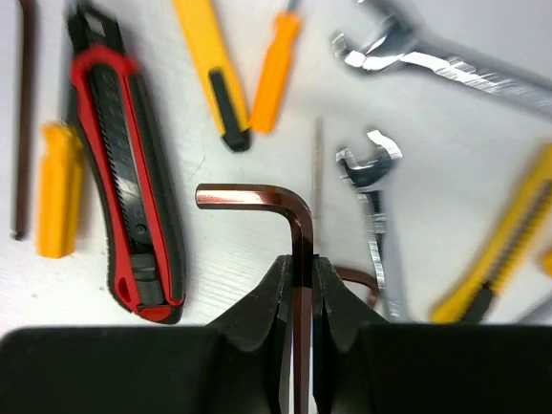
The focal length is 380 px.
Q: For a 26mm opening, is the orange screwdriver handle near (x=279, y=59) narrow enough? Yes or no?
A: Yes.
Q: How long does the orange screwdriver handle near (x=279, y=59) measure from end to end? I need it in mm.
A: Approximately 50mm.
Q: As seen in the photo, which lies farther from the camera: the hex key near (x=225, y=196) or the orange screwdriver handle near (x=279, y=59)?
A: The orange screwdriver handle is farther.
